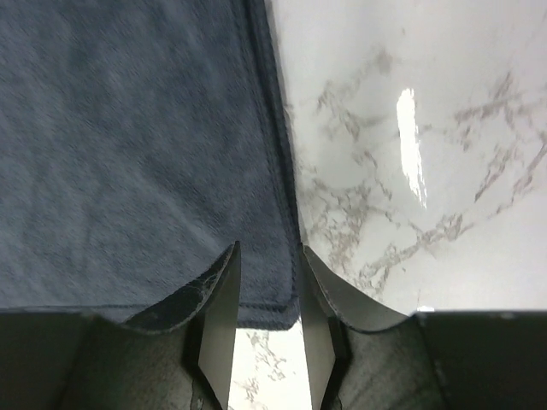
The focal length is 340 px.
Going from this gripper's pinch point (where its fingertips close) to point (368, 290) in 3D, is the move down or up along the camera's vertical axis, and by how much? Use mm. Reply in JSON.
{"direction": "down", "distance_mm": 26}

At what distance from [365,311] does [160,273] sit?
167mm

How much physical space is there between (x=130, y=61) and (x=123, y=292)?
0.150 m

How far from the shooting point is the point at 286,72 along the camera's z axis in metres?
0.151

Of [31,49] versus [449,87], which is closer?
[449,87]

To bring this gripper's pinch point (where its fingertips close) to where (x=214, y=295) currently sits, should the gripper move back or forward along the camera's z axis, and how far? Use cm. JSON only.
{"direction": "back", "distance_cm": 5.9}

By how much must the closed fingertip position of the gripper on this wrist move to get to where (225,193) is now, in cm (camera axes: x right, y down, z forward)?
(-2.3, -2.7, 3.1)

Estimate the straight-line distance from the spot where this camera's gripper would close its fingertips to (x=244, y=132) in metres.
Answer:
0.060

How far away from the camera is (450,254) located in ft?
0.540

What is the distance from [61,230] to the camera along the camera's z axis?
0.720 feet

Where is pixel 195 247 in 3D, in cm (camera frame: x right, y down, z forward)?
(-4.6, 2.5, 20.0)

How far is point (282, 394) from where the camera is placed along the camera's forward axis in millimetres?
231

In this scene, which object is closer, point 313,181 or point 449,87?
point 449,87

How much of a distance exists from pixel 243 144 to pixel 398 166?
0.246 ft

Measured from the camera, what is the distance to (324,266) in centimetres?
11.7

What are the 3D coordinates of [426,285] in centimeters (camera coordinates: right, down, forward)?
(8.1, 4.2, 17.4)

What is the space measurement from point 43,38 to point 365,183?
0.582 ft

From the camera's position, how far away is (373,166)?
158mm

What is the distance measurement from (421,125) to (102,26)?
15.6 centimetres

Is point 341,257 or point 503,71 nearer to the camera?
point 503,71

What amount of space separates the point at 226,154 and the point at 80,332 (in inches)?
5.60

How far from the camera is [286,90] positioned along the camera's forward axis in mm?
154

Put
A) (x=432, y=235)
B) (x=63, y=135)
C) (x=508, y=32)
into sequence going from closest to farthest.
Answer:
(x=508, y=32), (x=432, y=235), (x=63, y=135)

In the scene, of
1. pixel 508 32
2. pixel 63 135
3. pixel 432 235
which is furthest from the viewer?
pixel 63 135

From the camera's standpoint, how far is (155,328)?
0.211ft

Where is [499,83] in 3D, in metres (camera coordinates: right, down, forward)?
(0.092, -0.049, 0.133)

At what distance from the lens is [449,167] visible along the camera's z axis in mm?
150
